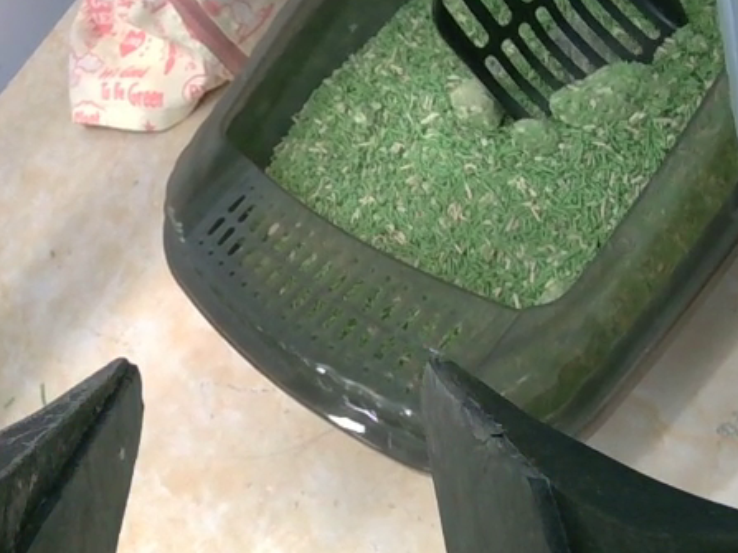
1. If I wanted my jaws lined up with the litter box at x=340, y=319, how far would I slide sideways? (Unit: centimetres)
2.0 centimetres right
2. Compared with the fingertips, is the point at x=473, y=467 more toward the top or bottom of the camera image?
bottom
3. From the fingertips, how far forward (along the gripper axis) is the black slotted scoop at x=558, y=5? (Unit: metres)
approx. 0.267 metres
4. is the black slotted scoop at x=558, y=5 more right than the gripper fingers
yes
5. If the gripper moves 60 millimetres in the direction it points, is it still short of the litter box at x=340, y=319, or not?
yes
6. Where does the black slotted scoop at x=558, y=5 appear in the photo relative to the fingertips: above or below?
above
